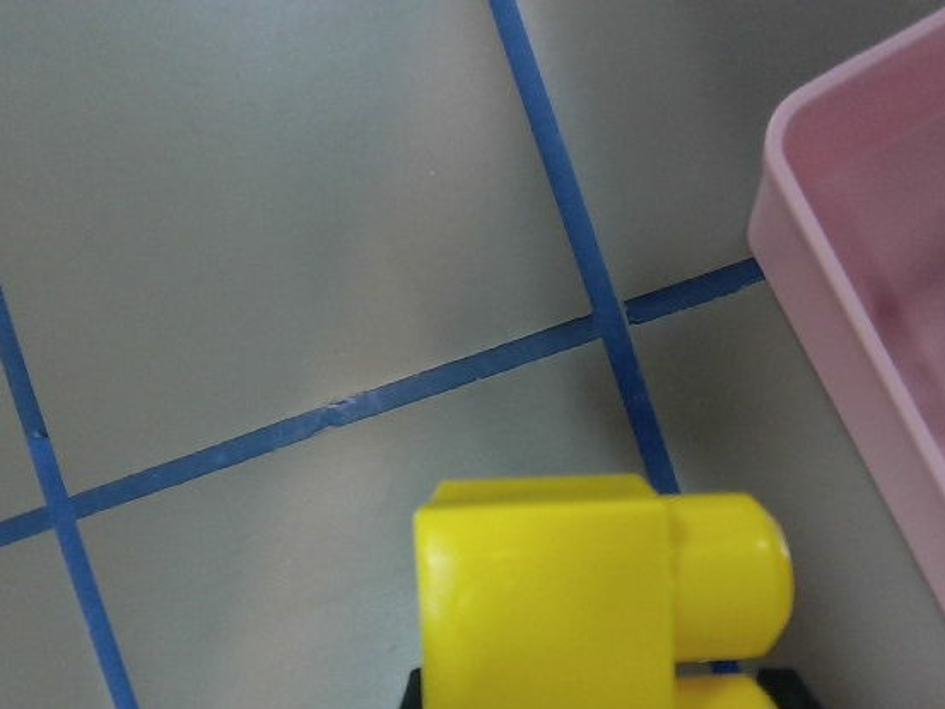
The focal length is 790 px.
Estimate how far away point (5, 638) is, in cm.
33.2
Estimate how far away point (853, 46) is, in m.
0.295
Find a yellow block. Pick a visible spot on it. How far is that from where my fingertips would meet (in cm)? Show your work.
Where the fingertips would meet: at (612, 697), depth ≈ 16.0 cm
Yellow block: at (568, 590), depth ≈ 12.0 cm
Ahead = object depth - fingertip depth = 12.0 - 16.0 = -4.0 cm
Right of the fingertips ≈ -1.0 cm
Down from the fingertips ≈ -3.1 cm
Distance = sqrt(ahead^2 + right^2 + down^2) = sqrt((-4.0)^2 + (-1.0)^2 + (-3.1)^2) = 5.2 cm
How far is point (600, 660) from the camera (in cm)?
12.1
